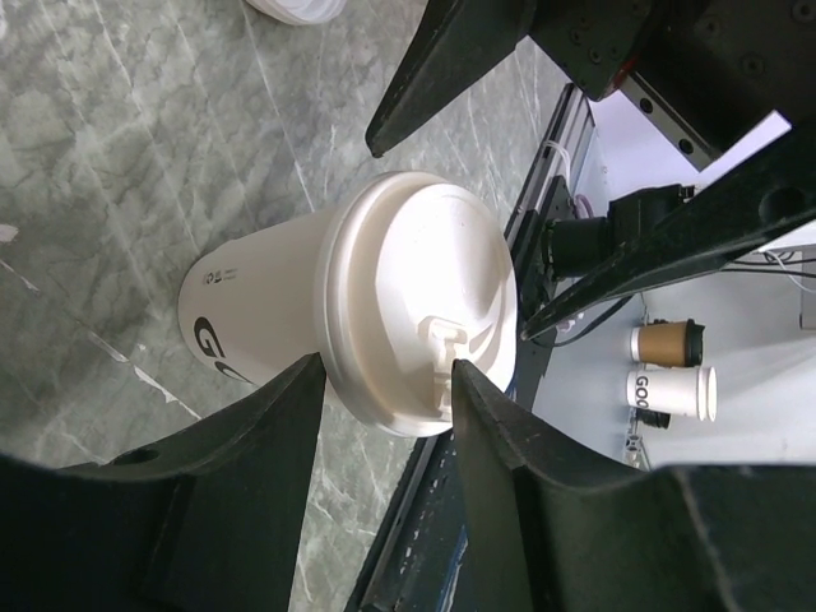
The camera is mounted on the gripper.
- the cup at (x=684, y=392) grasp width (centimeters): 7.1
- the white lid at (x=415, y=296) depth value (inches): 5.9
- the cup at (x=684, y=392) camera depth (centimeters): 80.0
